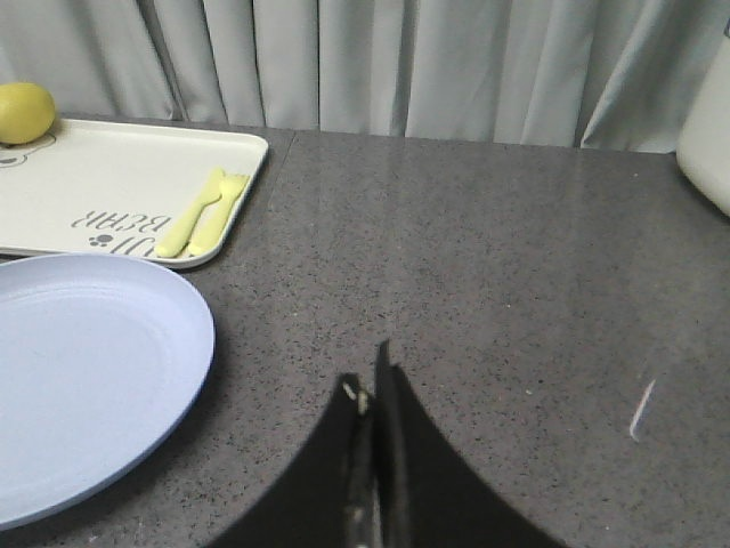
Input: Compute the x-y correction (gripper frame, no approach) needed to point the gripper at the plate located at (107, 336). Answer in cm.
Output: left by 18.7 / down by 12.2
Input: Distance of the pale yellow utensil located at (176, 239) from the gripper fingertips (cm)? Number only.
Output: 42.5
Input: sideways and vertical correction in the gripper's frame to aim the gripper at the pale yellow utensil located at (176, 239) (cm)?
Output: left by 17.1 / down by 8.7
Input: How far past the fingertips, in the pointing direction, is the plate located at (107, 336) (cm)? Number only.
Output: 26.2
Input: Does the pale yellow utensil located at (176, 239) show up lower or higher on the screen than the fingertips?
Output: higher
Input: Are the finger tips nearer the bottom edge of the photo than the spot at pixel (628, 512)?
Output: no
